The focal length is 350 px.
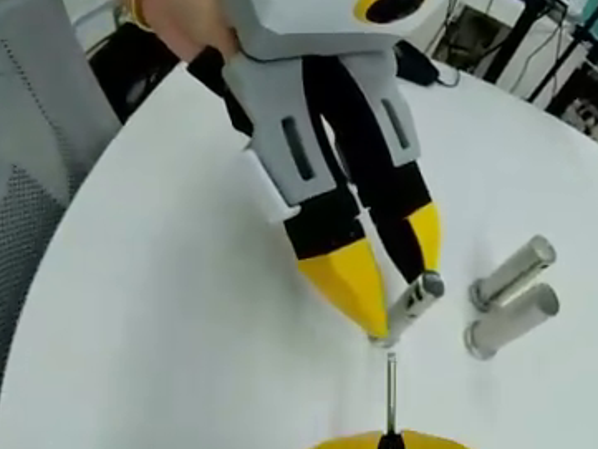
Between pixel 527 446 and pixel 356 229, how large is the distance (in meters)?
0.172

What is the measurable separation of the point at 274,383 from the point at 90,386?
10.1cm

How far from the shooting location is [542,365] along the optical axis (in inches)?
7.20

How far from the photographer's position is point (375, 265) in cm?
13.9

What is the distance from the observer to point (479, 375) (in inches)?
6.92

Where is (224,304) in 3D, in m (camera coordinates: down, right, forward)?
(0.041, -0.041, 0.185)

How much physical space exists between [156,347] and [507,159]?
358 mm

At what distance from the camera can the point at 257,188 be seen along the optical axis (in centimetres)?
23.9

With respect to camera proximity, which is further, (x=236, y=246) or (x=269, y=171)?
(x=236, y=246)

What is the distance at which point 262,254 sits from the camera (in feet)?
0.682

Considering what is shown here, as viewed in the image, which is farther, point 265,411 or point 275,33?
point 265,411

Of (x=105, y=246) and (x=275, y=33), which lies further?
(x=105, y=246)

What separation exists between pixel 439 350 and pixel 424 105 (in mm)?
269

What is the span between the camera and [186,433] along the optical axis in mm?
141

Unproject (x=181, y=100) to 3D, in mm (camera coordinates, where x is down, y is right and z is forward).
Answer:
(-111, -108, 289)

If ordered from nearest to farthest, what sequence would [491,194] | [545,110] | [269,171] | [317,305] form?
[269,171], [317,305], [491,194], [545,110]

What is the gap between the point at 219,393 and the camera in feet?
0.511

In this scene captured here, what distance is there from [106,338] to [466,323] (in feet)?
0.704

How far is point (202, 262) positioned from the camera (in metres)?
0.198

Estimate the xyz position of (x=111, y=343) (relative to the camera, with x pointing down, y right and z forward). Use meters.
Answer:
(0.057, -0.104, 0.162)

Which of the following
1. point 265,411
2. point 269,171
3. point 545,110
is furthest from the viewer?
point 545,110

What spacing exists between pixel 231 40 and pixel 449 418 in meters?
0.215

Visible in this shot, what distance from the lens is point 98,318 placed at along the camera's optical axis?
0.552 feet
